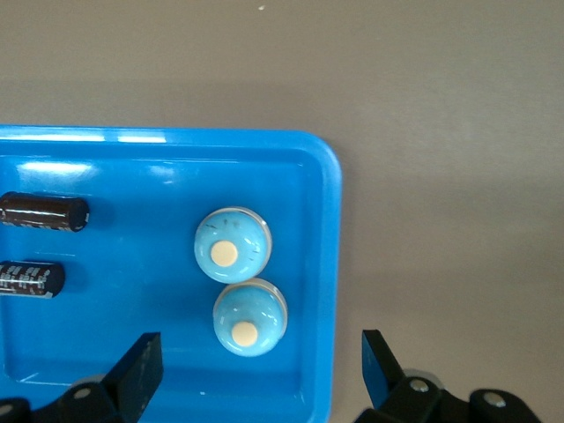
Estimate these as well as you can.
Where along the depth axis is the spot at (422, 152), counting from the camera (m)?
0.284
camera to the spot at (45, 302) distance pls
[m]
0.316
Compute the norm of the vector from the spot at (74, 62) to the spot at (86, 64). [m]
0.011
Where along the depth axis is the spot at (244, 185), counting from the camera (m)?
0.292
Estimate the camera's range to the spot at (86, 64). [m]
0.290
From this vantage point, how far off is the spot at (199, 267) (m)?
0.305
Is the camera more than 0.1 metres away from the spot at (15, 279)? Yes or no?
yes
